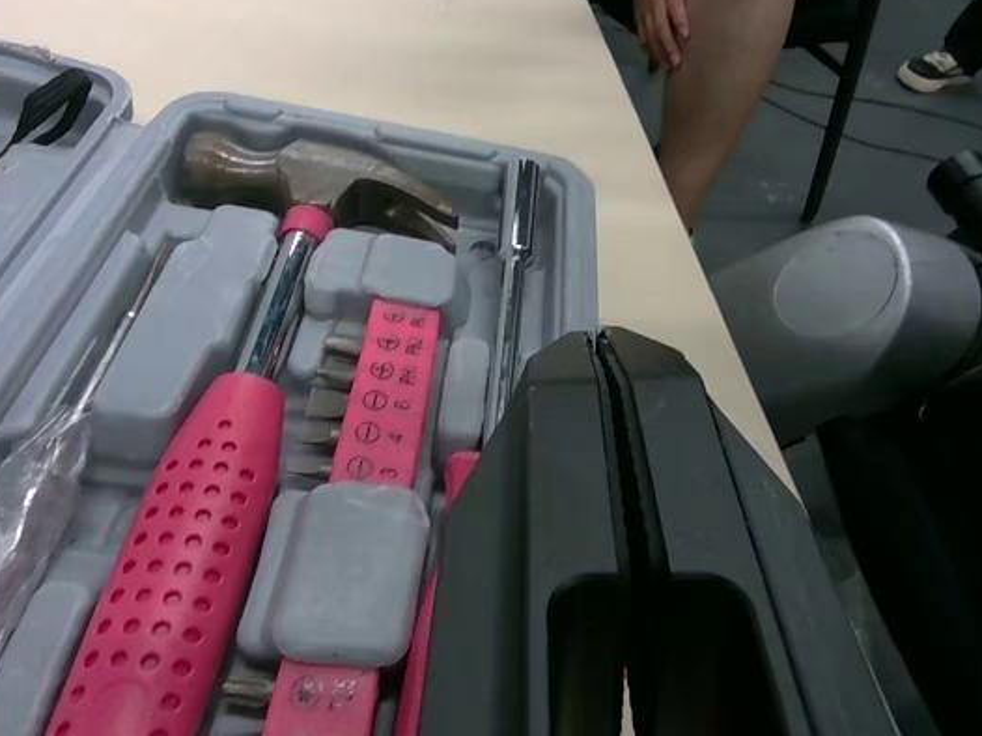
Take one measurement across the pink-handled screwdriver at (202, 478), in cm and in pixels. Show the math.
Real size ≈ 2.1 cm
Edge pixels: (159, 462), (270, 505)
Apparent size = sqrt((270 - 159)^2 + (505 - 462)^2) = 119 px
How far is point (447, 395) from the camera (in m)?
0.151
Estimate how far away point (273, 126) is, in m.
0.195
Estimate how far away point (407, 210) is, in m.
0.188
